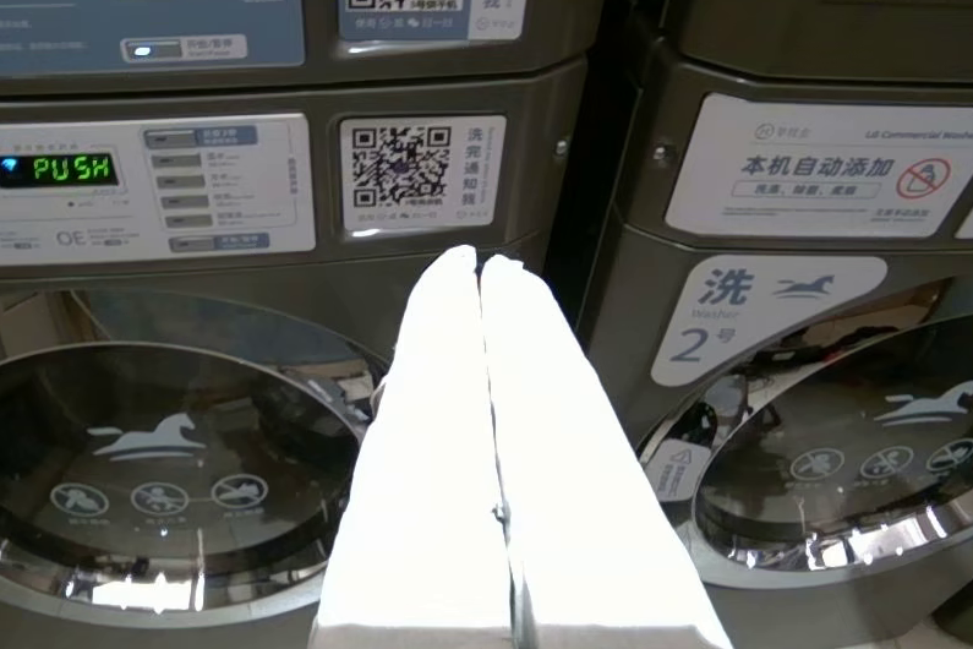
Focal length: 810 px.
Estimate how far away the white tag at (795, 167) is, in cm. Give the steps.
Physical span ≈ 19.2 cm
Opposite edges: (683, 162), (971, 177)
Span in the image = √((971 - 683)² + (177 - 162)²) = 288 px
Distance from the camera = focal length · physical span / span in the image = 810 · 19.2 / 288 = 54.0 cm
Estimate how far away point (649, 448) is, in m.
0.751
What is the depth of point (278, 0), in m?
0.406
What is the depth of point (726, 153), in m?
0.510
